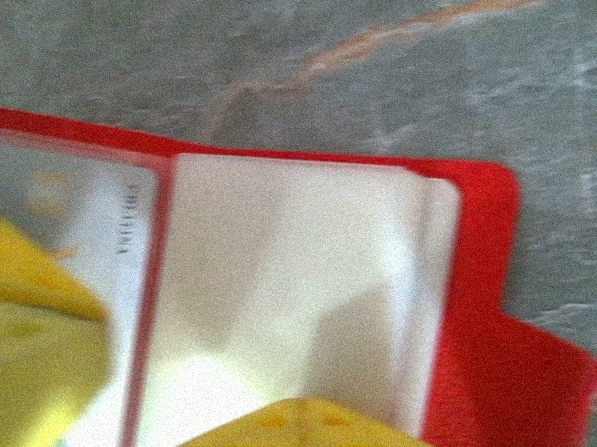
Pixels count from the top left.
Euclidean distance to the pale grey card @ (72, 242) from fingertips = 7.4 centimeters
